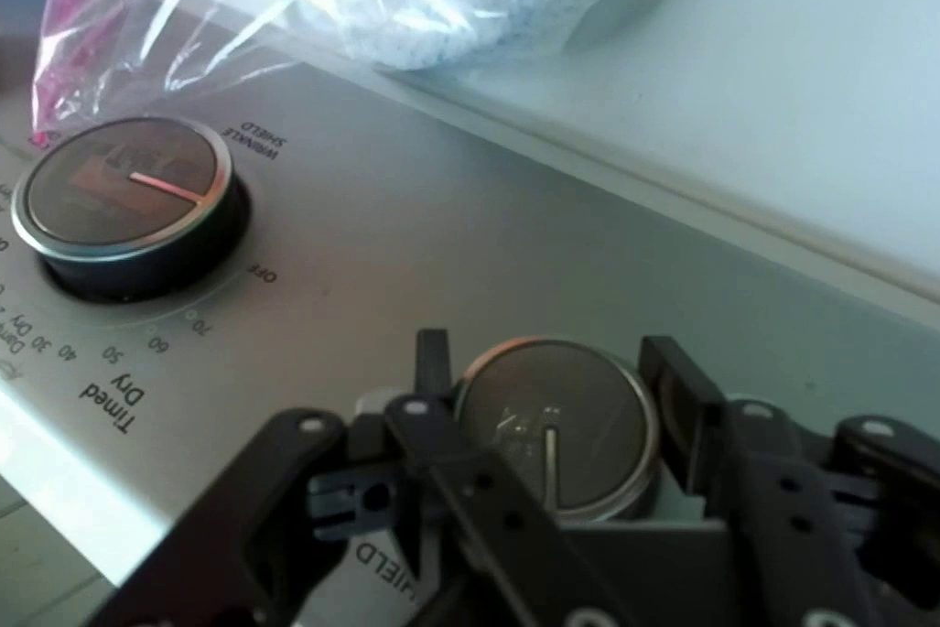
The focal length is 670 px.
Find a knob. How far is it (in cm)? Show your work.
Location: (132, 207)
Opposite edges: (37, 251), (231, 165)
Apparent size = sqrt((231 - 37)^2 + (251 - 165)^2) = 212 px
Real size: about 6.1 cm
Depth = focal length * real size / apparent size = 670 * 6.1 / 212 = 19.3 cm
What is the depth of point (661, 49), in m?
0.23
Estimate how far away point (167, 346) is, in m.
0.19
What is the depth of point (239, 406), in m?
0.18
